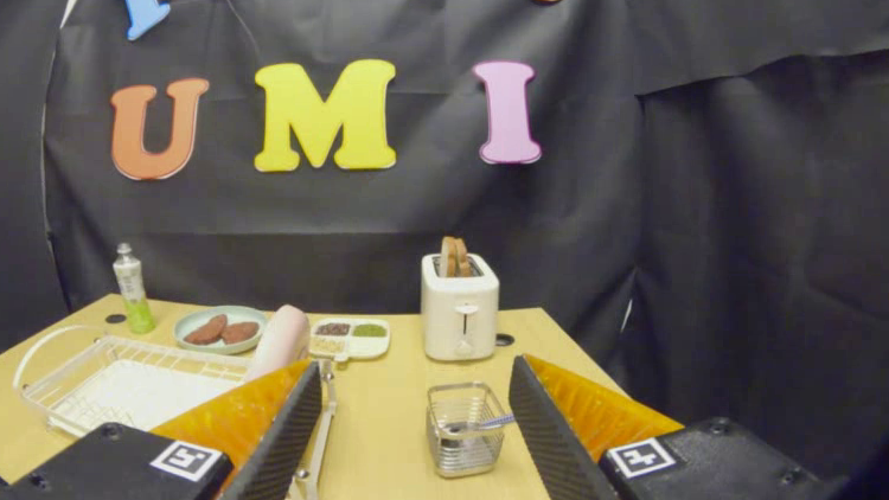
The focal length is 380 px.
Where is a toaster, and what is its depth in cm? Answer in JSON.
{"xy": [461, 300], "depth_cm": 59.9}
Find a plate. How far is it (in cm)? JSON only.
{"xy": [241, 315], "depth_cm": 76.1}
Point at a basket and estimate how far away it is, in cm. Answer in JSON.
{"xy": [461, 404], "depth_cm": 39.8}
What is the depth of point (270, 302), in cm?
89.6
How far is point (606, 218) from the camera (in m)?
0.97
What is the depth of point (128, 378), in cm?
42.2
